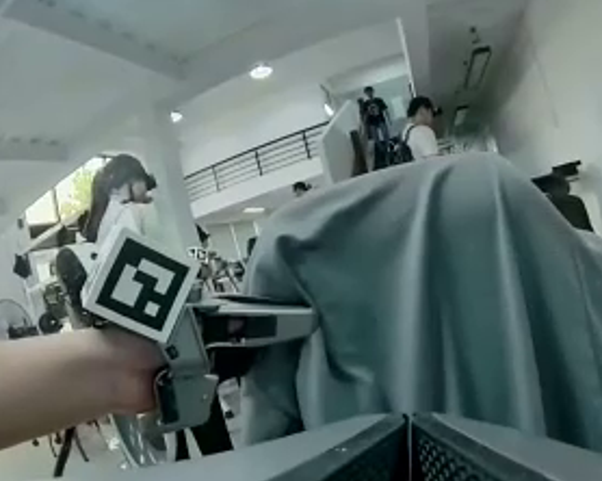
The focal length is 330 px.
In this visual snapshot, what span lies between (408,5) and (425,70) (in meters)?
1.38

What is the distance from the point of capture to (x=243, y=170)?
7.24m

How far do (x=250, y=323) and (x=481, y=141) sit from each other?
5828 millimetres

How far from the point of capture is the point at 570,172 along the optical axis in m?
2.10

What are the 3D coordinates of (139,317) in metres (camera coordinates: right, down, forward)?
(-0.122, 0.055, 0.246)

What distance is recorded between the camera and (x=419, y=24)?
2.48 m

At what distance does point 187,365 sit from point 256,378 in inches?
3.65

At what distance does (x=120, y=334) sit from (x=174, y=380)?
0.06 meters

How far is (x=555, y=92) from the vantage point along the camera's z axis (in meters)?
2.35

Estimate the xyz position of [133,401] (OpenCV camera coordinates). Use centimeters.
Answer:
(-14.7, 12.9, 26.0)

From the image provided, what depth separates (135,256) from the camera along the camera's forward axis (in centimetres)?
24.9

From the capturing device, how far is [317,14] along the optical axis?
8.003 ft

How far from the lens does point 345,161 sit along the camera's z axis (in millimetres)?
5434

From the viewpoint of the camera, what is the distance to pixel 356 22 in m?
2.35

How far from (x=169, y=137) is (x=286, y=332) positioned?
338.4cm

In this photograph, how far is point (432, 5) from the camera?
8.259 feet

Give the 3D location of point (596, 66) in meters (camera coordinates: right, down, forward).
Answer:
(2.029, -1.354, 1.574)

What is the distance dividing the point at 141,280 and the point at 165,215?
3.11 m
